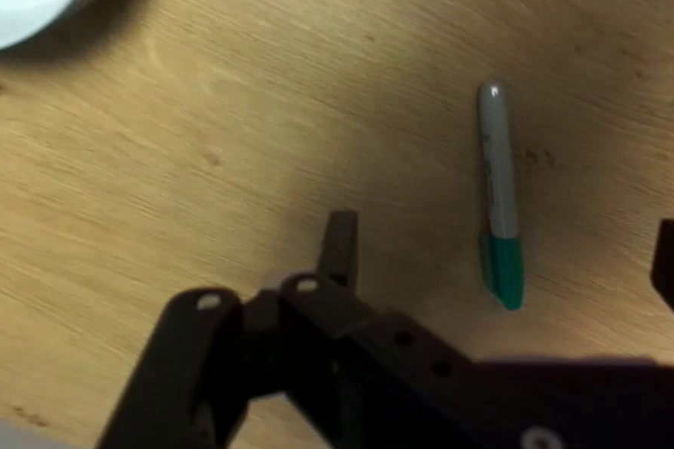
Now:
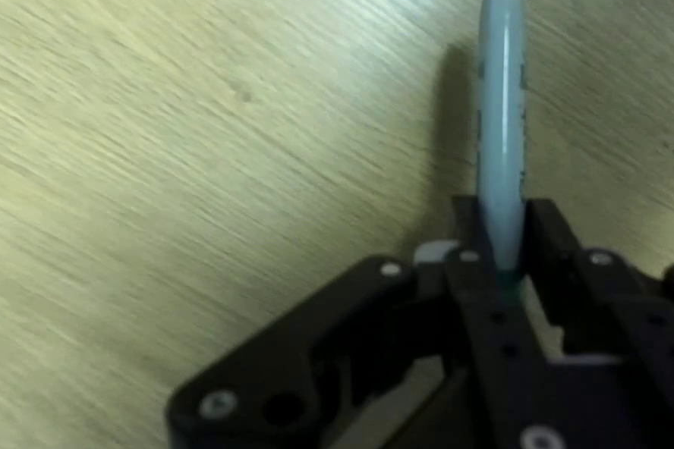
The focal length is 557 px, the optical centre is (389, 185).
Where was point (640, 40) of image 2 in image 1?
[486, 87]
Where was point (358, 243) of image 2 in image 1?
[312, 244]
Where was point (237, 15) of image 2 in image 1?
[198, 111]
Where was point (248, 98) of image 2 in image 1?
[217, 163]
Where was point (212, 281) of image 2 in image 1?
[224, 276]
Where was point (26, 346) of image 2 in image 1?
[124, 322]
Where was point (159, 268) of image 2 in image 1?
[190, 271]
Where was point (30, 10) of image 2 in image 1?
[70, 127]
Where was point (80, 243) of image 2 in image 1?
[138, 261]
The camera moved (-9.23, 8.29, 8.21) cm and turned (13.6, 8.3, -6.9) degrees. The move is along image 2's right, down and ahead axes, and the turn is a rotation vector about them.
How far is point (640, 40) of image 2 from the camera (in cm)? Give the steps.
Same point in image 1: (486, 87)
Lens distortion: small
Corrected for the turn = (486, 87) rotated by (-13.6, -8.3, 6.9) degrees = (406, 228)
Shift in x = 406 - 640 = -234 px
Pixels from centre = 406 - 389 = 17 px
Depth = (focal length * move right - pixels from centre * move ahead) / shift = (557 * (-9.23) - 17 * 8.21) / (-234) = (-5141.11 - 139.57) / (-234) = -5280.68 / (-234) = 22.6 cm
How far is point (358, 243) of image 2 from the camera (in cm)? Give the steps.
Same point in image 1: (312, 244)
Lens distortion: small
Corrected for the turn = (312, 244) rotated by (-13.6, -8.3, 6.9) degrees = (205, 372)
Shift in x = 205 - 358 = -153 px
Pixels from centre = 205 - 389 = -184 px
Depth = (focal length * move right - pixels from centre * move ahead) / shift = (557 * (-9.23) - (-184) * 8.21) / (-153) = (-5141.11 - (-1510.64)) / (-153) = -3630.47 / (-153) = 23.7 cm
